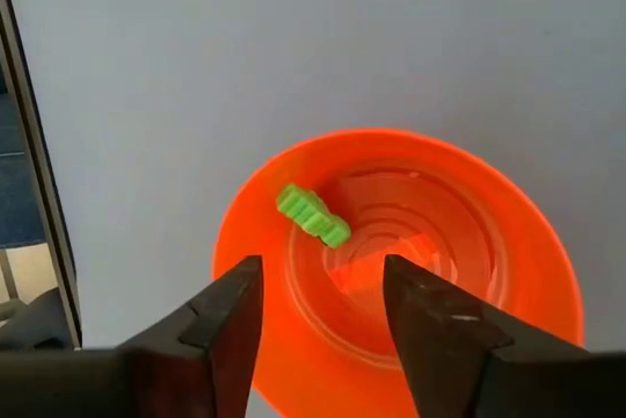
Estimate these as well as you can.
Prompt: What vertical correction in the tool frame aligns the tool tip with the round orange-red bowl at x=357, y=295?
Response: down 1.6 inches

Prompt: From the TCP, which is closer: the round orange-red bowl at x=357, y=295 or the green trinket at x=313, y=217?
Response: the green trinket

